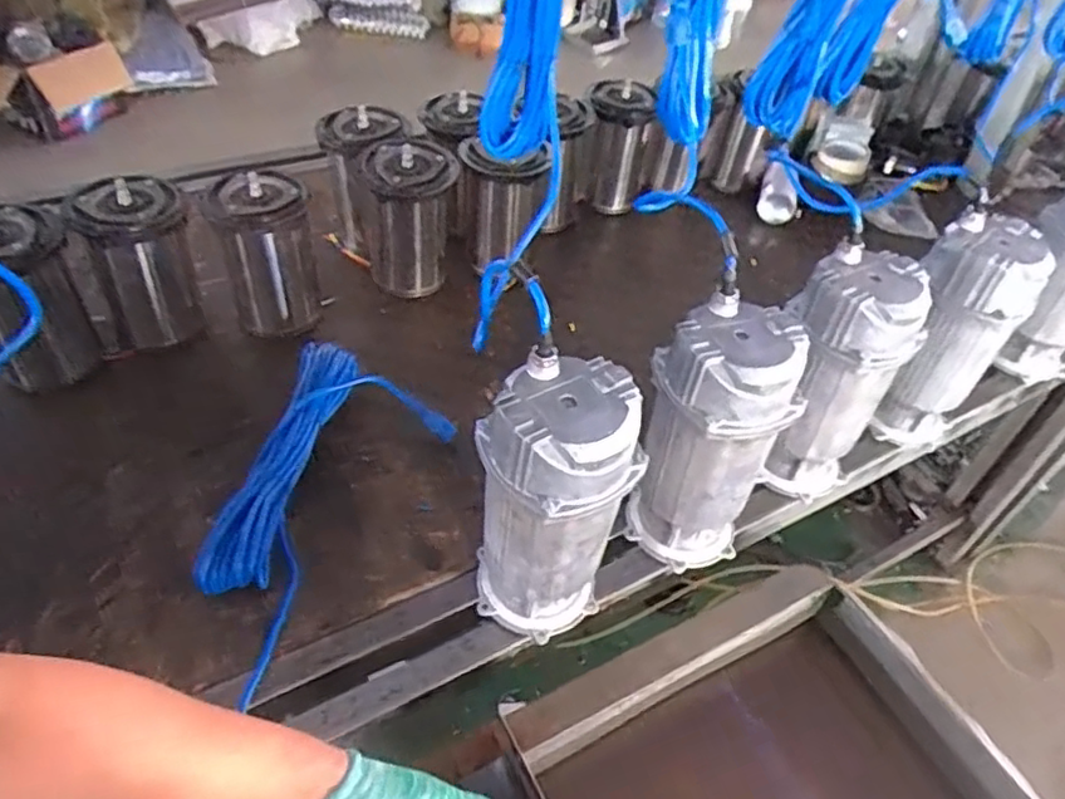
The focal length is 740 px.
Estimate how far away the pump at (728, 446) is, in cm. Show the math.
Opposite edges: (737, 294), (690, 568)
Physical span ≈ 29.6 cm
Span in pixels = √((737 - 690)² + (568 - 294)²) = 278 px
Distance from the camera = focal length × physical span / span in pixels = 740 × 29.6 / 278 = 78.8 cm
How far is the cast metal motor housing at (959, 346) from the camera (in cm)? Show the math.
Opposite edges: (1027, 222), (874, 436)
Physical span ≈ 34.2 cm
Span in pixels = √((1027 - 874)² + (436 - 222)²) = 263 px
Distance from the camera = focal length × physical span / span in pixels = 740 × 34.2 / 263 = 96.2 cm
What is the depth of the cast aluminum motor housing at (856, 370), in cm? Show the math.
Opposite edges: (907, 256), (768, 487)
Physical span ≈ 32.0 cm
Span in pixels = √((907 - 768)² + (487 - 256)²) = 270 px
Distance from the camera = focal length × physical span / span in pixels = 740 × 32.0 / 270 = 87.7 cm
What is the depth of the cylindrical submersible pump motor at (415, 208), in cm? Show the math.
Opposite edges: (415, 136), (393, 296)
Physical span ≈ 24.8 cm
Span in pixels = √((415 - 393)² + (296 - 136)²) = 162 px
Distance from the camera = focal length × physical span / span in pixels = 740 × 24.8 / 162 = 113.3 cm
